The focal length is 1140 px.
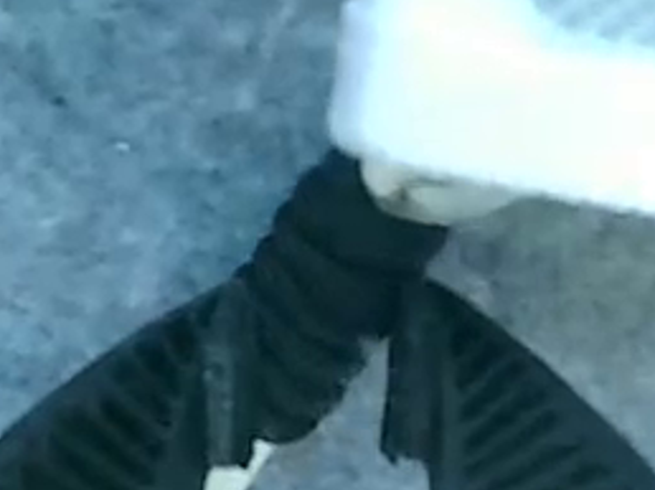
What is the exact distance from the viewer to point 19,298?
5.53 inches

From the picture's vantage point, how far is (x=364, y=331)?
118 millimetres

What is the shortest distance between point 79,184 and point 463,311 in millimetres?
47

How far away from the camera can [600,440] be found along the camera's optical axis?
101 millimetres

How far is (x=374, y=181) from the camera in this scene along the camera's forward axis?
110 mm

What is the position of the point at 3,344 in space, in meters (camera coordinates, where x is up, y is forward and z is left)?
(-0.012, 0.143, 0.039)

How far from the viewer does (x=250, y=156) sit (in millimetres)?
129

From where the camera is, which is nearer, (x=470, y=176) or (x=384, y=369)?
(x=470, y=176)

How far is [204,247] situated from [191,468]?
0.105 feet

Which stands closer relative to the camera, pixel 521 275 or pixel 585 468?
pixel 585 468

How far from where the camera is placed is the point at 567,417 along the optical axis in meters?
0.104

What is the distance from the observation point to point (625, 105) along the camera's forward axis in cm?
8.8

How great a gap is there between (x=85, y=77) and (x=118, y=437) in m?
0.044

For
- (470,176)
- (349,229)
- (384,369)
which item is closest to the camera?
(470,176)

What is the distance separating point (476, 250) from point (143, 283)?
0.039 meters

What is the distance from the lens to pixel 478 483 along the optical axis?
0.320 ft

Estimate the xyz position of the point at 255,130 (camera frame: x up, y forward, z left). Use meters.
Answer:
(0.013, 0.127, 0.008)

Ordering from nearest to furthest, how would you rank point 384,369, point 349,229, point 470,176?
point 470,176 → point 349,229 → point 384,369

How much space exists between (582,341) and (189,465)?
48 mm

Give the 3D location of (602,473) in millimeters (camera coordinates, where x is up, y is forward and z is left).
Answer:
(-19, 98, -23)

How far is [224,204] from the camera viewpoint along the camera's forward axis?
0.131 metres
